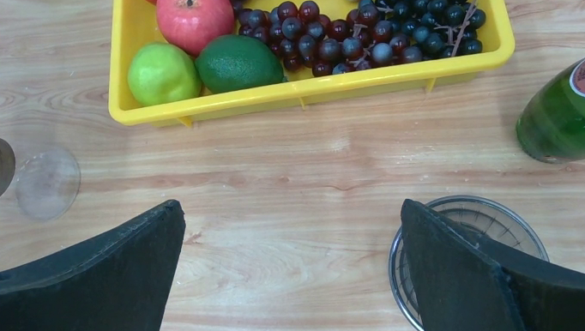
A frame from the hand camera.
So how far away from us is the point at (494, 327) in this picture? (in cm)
8.0

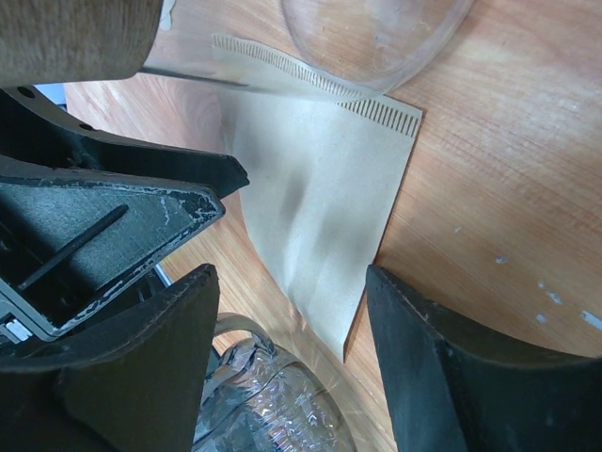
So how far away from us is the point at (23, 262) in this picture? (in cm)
15.1

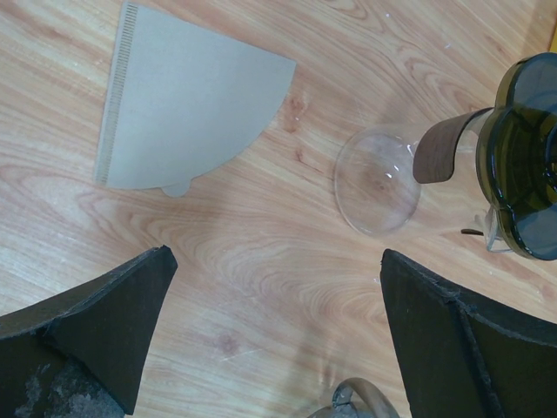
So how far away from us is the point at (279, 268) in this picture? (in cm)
27.0

